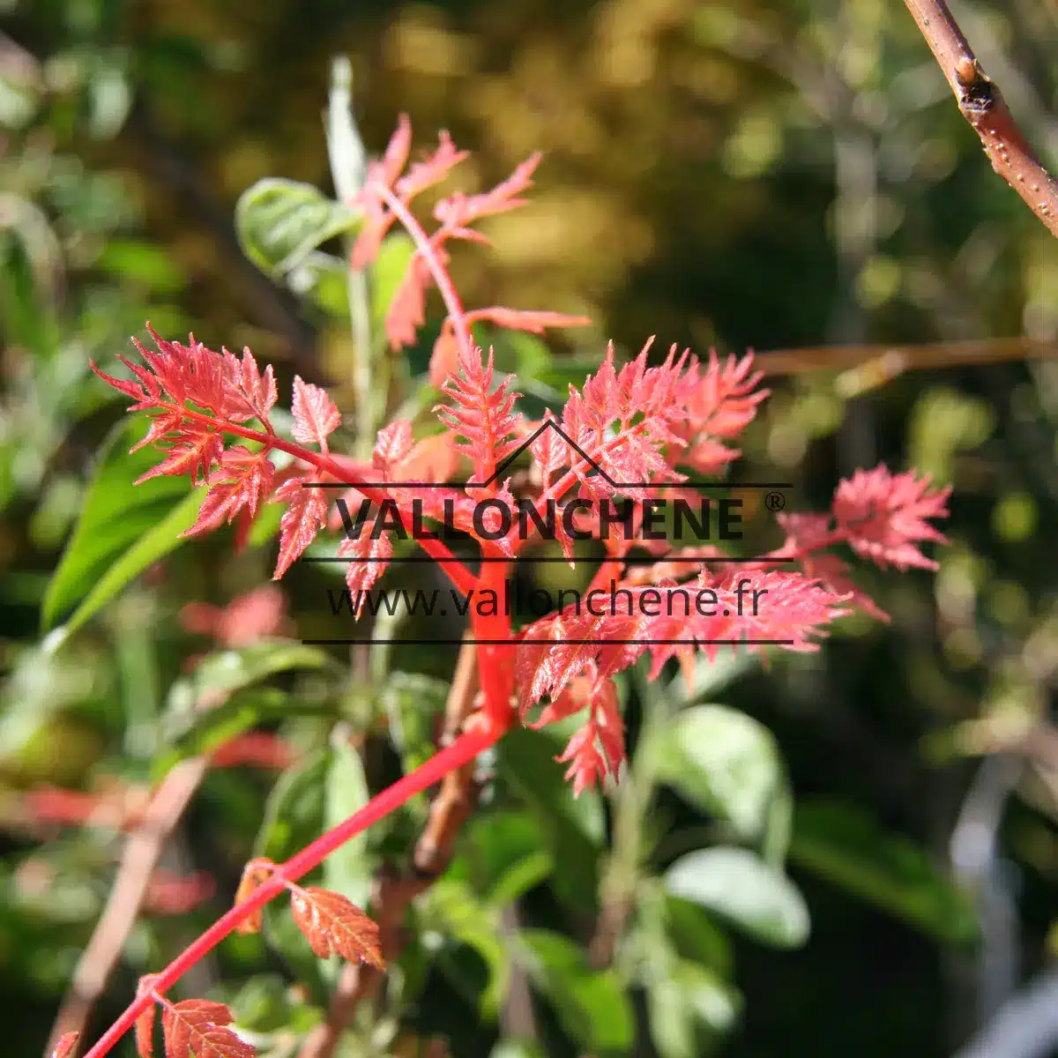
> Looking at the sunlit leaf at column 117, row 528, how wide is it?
roughly 0.021 m
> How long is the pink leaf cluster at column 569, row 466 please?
roughly 0.129 m
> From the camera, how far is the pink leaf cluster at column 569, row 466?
roughly 0.270 m
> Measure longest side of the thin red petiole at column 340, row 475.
roughly 0.057 m
